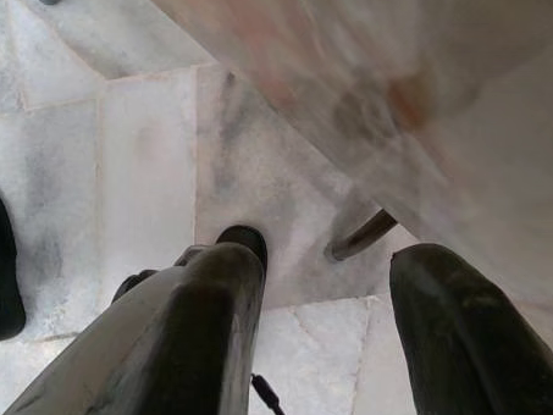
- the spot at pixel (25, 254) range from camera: 63.8 centimetres
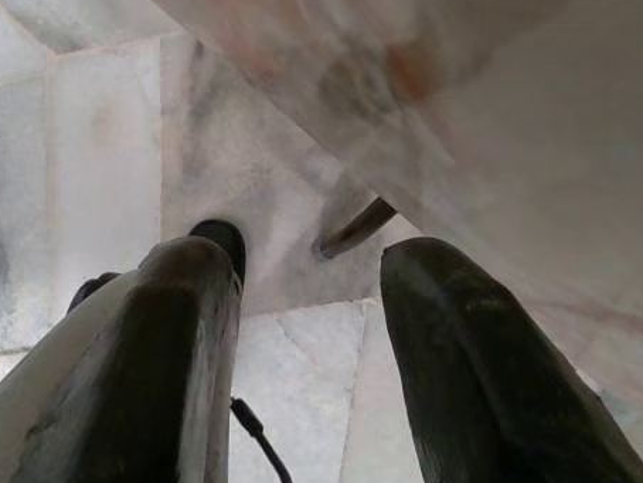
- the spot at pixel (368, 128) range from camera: 25.9 centimetres
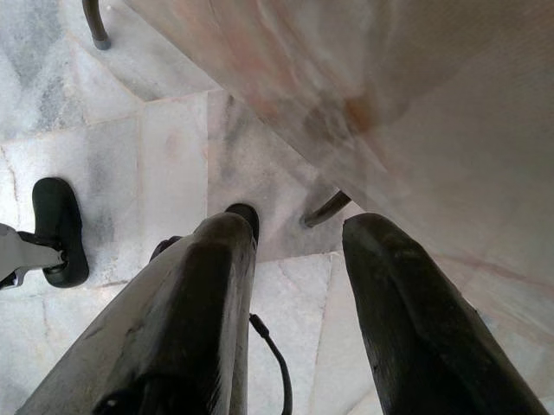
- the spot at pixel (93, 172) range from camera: 61.9 centimetres
